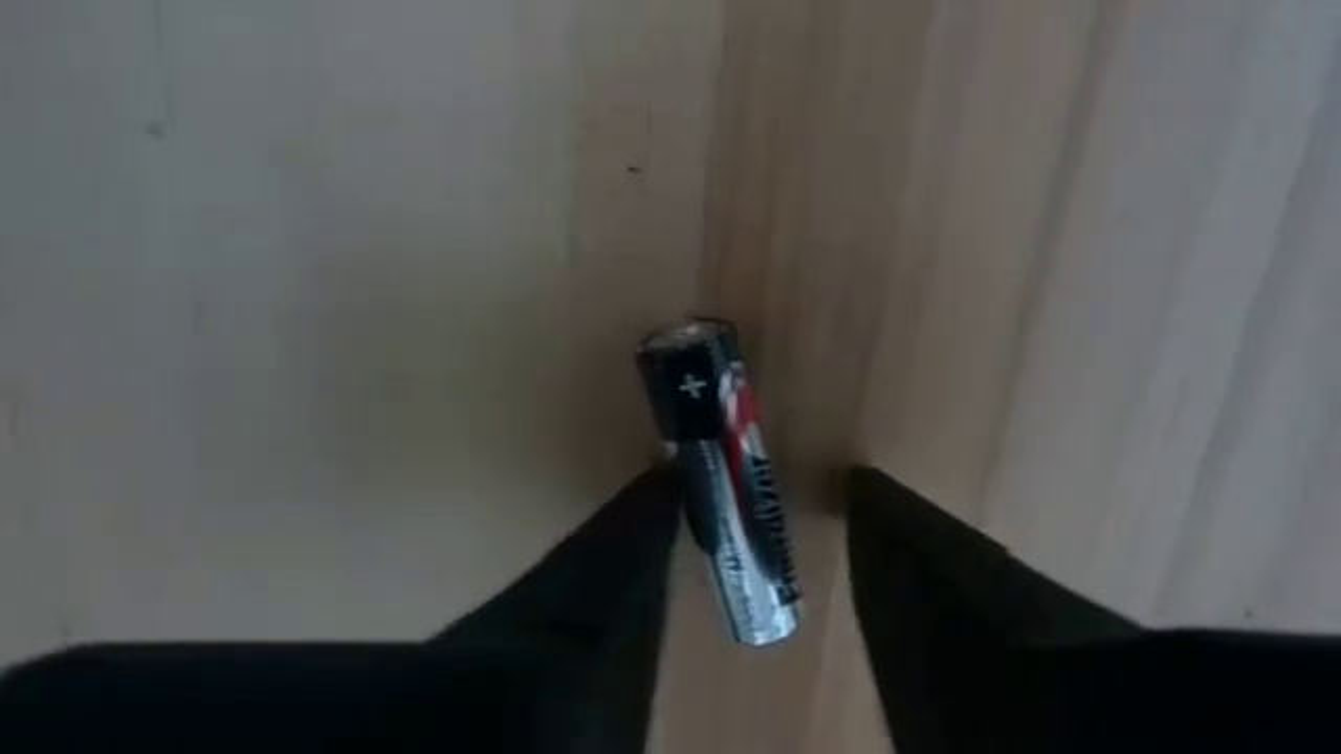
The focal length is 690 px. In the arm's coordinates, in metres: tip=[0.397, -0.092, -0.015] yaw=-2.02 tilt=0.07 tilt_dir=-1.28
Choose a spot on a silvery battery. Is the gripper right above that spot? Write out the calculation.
Silvery battery: pixel (692, 365)
Going straight down, the gripper lands at: (740, 498)
Offset right in the picture ≈ -0.010 m
Offset up in the picture ≈ 0.027 m
Picture right, in the arm's axes = (cos(yaw), sin(yaw)) = (cos(-2.02), sin(-2.02)) = (-0.434, -0.901)
Picture up, in the arm's axes = (-sin(yaw), cos(yaw)) = (0.901, -0.434)
Move = offset right · picture right + offset up · picture up = -0.010 · (-0.434, -0.901) + 0.027 · (0.901, -0.434) = (0.029, -0.003) m
Goal = tip + move = (0.397, -0.092) + (0.029, -0.003) = (0.426, -0.095) m
Length of the move = √(0.029² + (-0.003)²) = 0.029 m
Lined up (within 0.02 m)? 0.029 ≥ 0.02, so no
